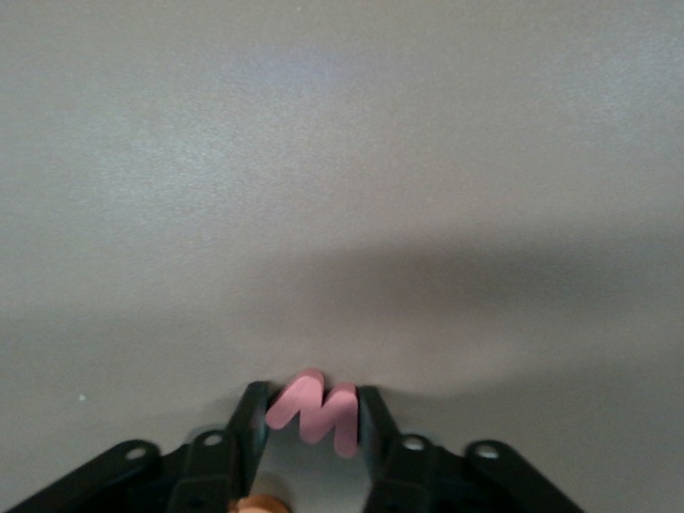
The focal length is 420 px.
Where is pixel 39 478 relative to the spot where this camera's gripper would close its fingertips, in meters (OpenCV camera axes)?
(-0.114, 0.030, 0.004)

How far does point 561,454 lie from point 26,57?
9.71 inches

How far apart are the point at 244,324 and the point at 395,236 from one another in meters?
0.065

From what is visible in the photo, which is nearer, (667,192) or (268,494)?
(667,192)

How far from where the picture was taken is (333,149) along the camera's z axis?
0.481 feet

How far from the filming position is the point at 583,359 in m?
0.148

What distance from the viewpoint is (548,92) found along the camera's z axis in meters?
0.140

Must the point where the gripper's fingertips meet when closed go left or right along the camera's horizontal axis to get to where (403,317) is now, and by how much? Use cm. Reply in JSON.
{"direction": "right", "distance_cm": 3.2}

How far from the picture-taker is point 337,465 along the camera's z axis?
0.520ft

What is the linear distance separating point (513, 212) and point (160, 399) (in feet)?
0.493

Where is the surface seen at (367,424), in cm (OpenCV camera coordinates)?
(0.7, 5.5, 13.6)

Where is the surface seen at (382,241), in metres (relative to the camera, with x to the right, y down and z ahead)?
(0.013, -0.006, 0.149)

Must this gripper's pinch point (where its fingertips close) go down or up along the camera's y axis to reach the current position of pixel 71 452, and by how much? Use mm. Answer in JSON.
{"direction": "down", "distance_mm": 19}

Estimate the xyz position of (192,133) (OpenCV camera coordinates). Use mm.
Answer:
(-55, -45, 149)

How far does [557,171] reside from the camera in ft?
0.467

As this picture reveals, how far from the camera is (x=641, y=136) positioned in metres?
0.139

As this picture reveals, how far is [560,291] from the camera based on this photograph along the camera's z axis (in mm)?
146

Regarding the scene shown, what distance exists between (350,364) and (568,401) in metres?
0.081

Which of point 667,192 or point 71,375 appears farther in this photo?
point 71,375

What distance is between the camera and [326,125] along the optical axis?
146mm

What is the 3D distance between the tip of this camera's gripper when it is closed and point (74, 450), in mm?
100

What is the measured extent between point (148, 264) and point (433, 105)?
0.119m

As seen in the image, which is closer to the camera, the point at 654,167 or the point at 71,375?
the point at 654,167

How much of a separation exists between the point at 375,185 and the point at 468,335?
0.064 metres

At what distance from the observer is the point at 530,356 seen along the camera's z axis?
5.89 inches
